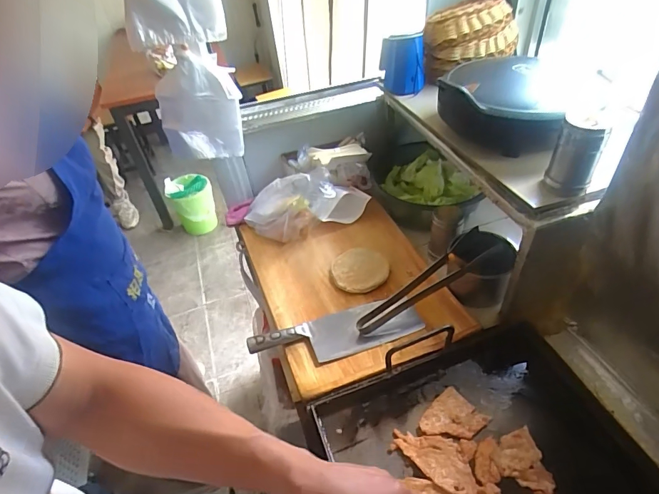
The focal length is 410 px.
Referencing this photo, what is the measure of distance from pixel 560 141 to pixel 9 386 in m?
0.672

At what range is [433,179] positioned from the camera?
99.7cm

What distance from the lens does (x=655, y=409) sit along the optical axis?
0.606m

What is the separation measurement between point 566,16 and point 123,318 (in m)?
1.208

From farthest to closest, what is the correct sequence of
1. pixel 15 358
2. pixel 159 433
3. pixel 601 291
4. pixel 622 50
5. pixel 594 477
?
1. pixel 622 50
2. pixel 601 291
3. pixel 594 477
4. pixel 159 433
5. pixel 15 358

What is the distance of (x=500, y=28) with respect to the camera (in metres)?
0.889

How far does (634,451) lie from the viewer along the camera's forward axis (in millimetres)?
560

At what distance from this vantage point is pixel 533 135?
0.670m

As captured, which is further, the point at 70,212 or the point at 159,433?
the point at 70,212

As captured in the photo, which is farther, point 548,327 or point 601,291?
point 548,327

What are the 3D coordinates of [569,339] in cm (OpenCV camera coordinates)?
(43.0, 16.6, 72.1)

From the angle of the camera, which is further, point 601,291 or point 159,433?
point 601,291

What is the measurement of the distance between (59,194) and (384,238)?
0.628 metres

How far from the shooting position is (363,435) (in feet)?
2.019

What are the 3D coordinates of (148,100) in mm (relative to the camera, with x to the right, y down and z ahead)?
(-930, -752, 2151)

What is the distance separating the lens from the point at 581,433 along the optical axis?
589 mm

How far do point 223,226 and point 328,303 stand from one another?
1765mm

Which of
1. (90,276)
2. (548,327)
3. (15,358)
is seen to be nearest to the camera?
(15,358)

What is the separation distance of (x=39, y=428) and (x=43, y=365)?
5.6 cm

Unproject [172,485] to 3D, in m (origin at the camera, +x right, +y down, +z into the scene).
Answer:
(-0.507, 0.770, 1.311)

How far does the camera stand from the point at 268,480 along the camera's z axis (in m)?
0.376

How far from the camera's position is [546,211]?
60.6cm

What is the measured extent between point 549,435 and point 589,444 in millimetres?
53
